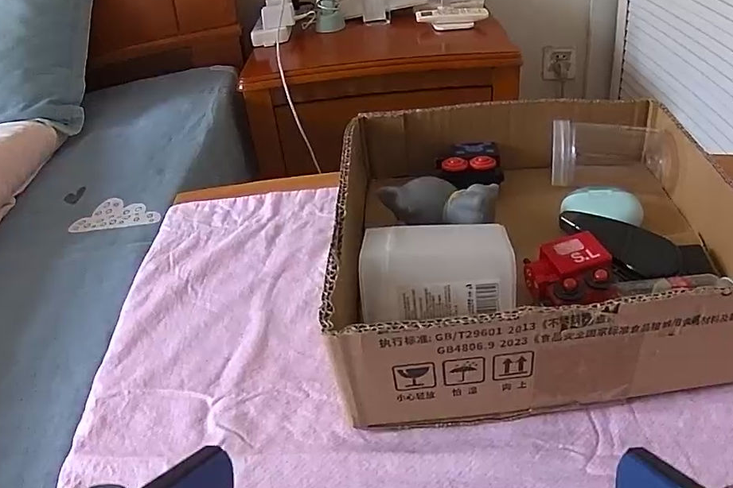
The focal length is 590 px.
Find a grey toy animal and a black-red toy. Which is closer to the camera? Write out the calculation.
Grey toy animal: at (424, 199), depth ≈ 37.5 cm
Black-red toy: at (469, 164), depth ≈ 42.9 cm
Comparison: 37.5 < 42.9
Answer: grey toy animal
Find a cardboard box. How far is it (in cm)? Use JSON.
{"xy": [531, 357], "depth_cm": 27.9}
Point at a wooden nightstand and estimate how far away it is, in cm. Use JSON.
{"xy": [353, 70], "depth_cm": 89.5}
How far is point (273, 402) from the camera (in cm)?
33.0
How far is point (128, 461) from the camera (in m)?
0.30
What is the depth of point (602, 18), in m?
1.23
